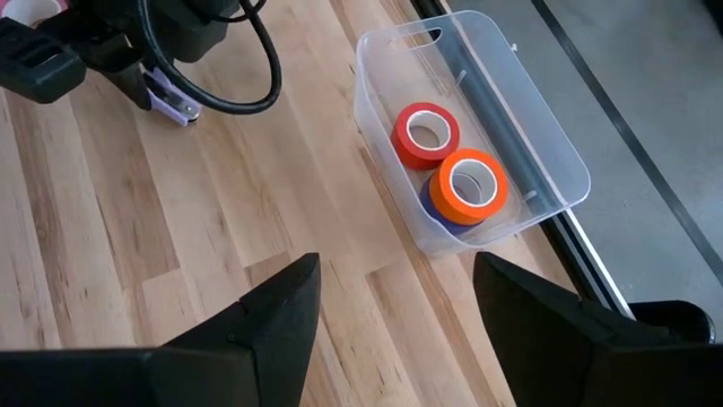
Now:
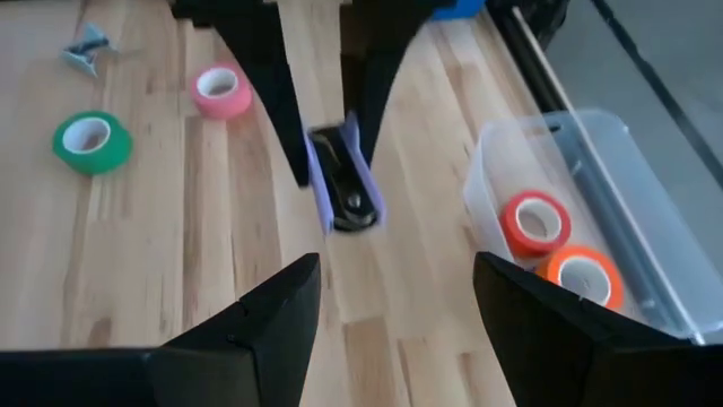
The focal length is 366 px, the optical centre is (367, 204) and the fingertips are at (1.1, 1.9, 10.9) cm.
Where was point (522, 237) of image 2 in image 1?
[414, 149]
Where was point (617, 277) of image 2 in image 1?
[503, 174]
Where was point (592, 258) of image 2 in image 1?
[480, 159]
